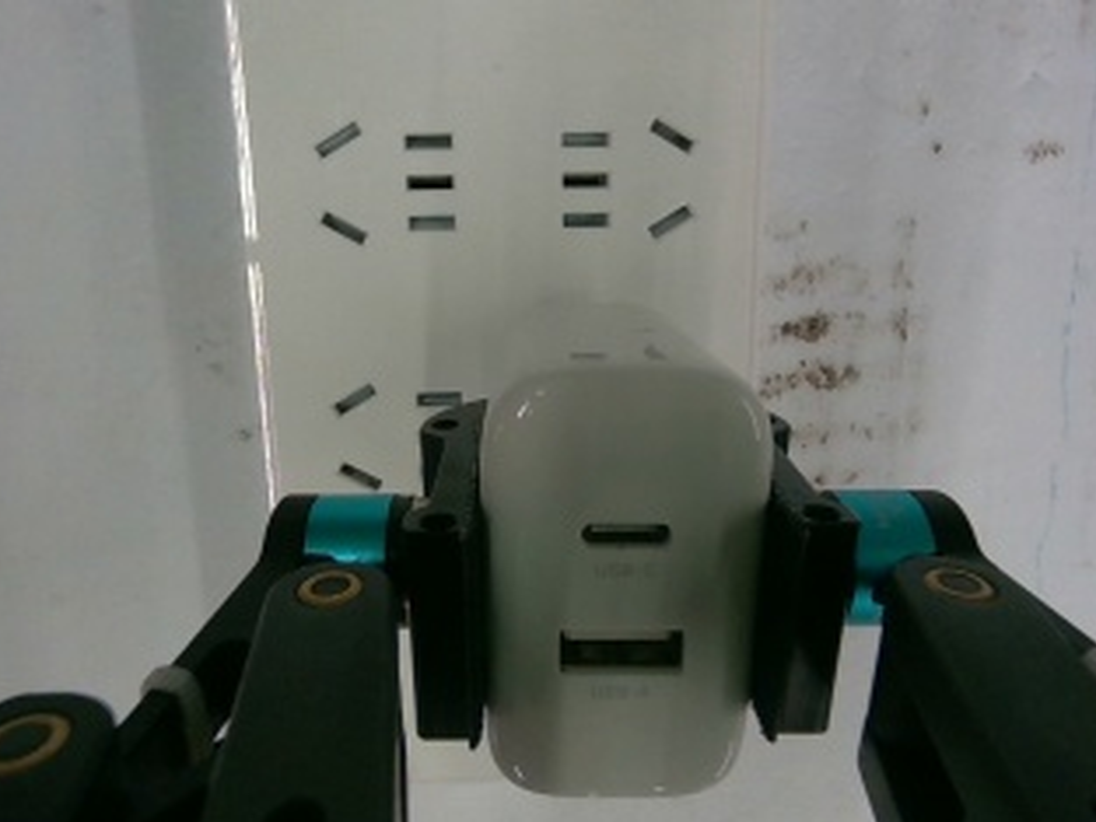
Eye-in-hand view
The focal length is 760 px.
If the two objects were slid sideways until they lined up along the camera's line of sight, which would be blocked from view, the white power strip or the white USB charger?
The white power strip.

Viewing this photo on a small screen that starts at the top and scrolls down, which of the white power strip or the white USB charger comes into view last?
The white USB charger.

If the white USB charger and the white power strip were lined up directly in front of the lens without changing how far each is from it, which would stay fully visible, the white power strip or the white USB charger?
The white USB charger.

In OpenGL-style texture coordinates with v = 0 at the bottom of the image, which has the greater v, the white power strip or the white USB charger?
The white power strip.

